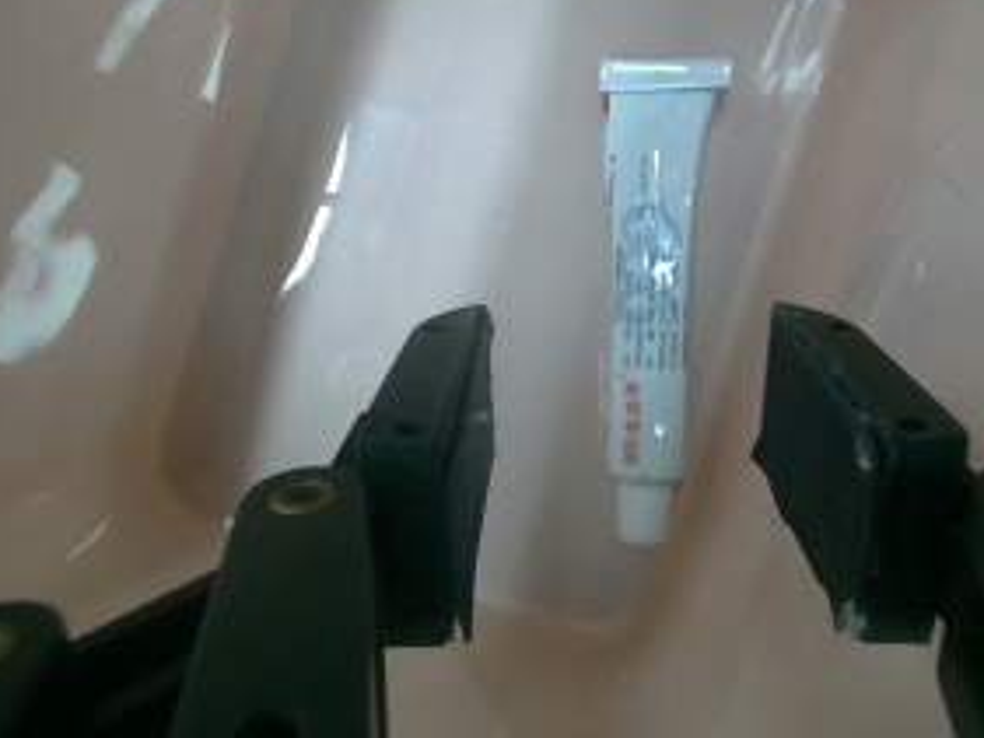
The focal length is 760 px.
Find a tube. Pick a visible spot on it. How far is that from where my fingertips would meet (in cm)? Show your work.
Where the fingertips would meet: at (621, 369), depth: about 11.4 cm
Tube: at (653, 309), depth: about 21.2 cm
Ahead = object depth - fingertip depth = 21.2 - 11.4 = 9.8 cm
Right of the fingertips: about 1.7 cm
Down from the fingertips: about -1.0 cm
Straight-line distance = sqrt(ahead^2 + right^2 + down^2) = sqrt(9.8^2 + 1.7^2 + (-1.0)^2) = 10.0 cm
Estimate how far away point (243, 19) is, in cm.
19.8
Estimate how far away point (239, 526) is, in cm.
6.4
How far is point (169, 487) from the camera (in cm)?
20.7
